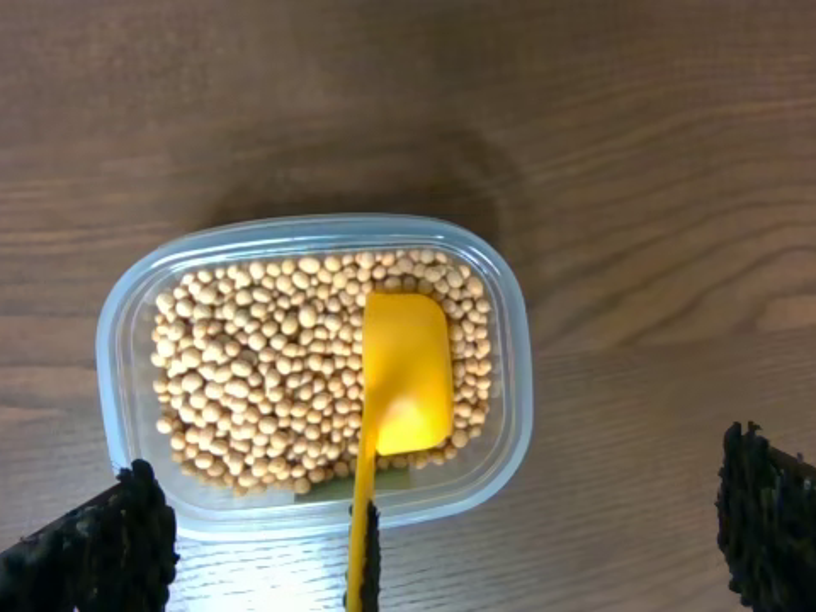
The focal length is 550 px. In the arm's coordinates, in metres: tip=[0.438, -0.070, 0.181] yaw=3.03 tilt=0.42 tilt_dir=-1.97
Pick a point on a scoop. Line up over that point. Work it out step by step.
Scoop: at (405, 374)
Where the gripper would land: (388, 389)
Gap right in the picture ~ 0.007 m
Gap up in the picture ~ 0.005 m
Picture right, in the arm's axes = (cos(yaw), sin(yaw)) = (cos(3.03), sin(3.03)) = (-0.994, 0.111)
Picture up, in the arm's axes = (-sin(yaw), cos(yaw)) = (-0.111, -0.994)
Move = gap right * picture right + gap up * picture up = 0.007 * (-0.994, 0.111) + 0.005 * (-0.111, -0.994) = (-0.008, -0.004) m
Goal = tip + move = (0.438, -0.070) + (-0.008, -0.004) = (0.430, -0.074) m
Distance to move = sqrt((-0.008)**2 + (-0.004)**2) = 0.009 m
Lined up to begin with (within 0.02 m)? 0.009 < 0.02, so yes
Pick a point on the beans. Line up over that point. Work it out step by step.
Beans: at (262, 374)
Where the gripper would land: (388, 389)
Gap right in the picture ~ -0.049 m
Gap up in the picture ~ 0.003 m
Picture right, in the arm's axes = (cos(yaw), sin(yaw)) = (cos(3.03), sin(3.03)) = (-0.994, 0.111)
Picture up, in the arm's axes = (-sin(yaw), cos(yaw)) = (-0.111, -0.994)
Move = gap right * picture right + gap up * picture up = -0.049 * (-0.994, 0.111) + 0.003 * (-0.111, -0.994) = (0.048, -0.008) m
Goal = tip + move = (0.438, -0.070) + (0.048, -0.008) = (0.486, -0.078) m
Distance to move = sqrt(0.048**2 + (-0.008)**2) = 0.049 m
Lined up to begin with (within 0.02 m)? 0.049 >= 0.02, so no
